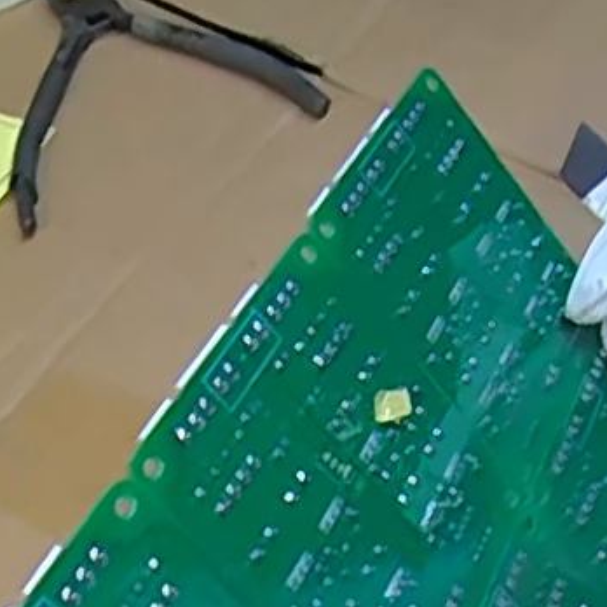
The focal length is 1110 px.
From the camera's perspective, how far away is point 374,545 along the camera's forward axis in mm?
234

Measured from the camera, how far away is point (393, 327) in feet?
0.831

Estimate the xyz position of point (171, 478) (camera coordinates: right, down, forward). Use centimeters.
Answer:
(-2.4, 3.2, 20.7)

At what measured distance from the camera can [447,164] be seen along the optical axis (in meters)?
0.279

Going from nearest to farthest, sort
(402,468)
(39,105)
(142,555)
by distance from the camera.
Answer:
(142,555)
(402,468)
(39,105)

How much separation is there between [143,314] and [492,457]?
18.9cm

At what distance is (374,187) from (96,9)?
0.289 m

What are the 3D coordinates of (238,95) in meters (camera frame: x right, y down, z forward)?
(-0.028, -0.090, 0.483)

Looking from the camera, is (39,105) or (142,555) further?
(39,105)

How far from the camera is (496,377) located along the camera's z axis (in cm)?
27.3

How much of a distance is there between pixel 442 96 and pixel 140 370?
0.164 metres

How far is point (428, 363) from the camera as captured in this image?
0.850ft

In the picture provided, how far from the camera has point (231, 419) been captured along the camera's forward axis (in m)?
0.218

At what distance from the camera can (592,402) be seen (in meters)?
0.298

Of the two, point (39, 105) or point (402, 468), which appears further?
point (39, 105)

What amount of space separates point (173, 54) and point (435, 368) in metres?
0.277

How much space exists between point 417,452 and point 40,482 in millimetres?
173

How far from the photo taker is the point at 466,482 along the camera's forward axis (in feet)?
0.844

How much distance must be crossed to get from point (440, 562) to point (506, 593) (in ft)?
0.076

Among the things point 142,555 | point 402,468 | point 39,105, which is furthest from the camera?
point 39,105

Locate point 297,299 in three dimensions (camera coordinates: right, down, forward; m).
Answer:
(-0.001, -0.001, 0.236)

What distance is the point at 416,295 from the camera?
26.0cm
